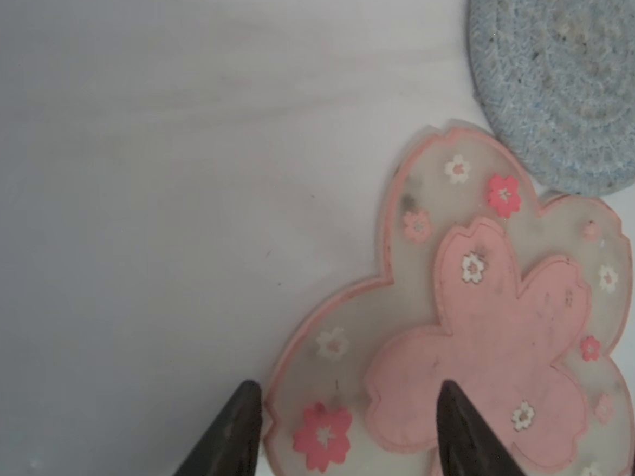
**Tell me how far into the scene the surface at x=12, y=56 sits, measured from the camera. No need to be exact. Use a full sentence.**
The surface at x=12, y=56 lies at roughly 3 inches from the camera.

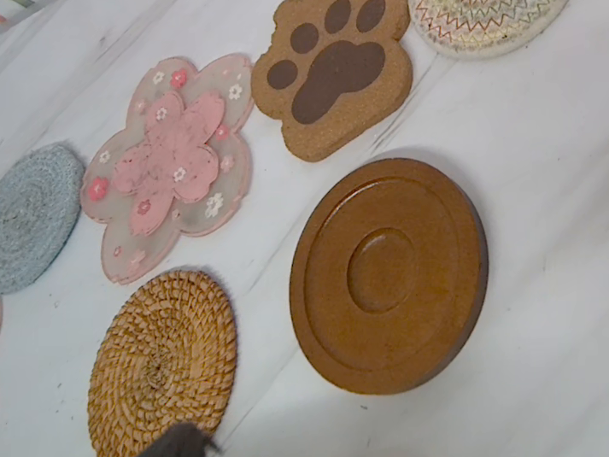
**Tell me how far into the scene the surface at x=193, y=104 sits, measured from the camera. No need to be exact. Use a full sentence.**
The surface at x=193, y=104 lies at roughly 17 inches from the camera.

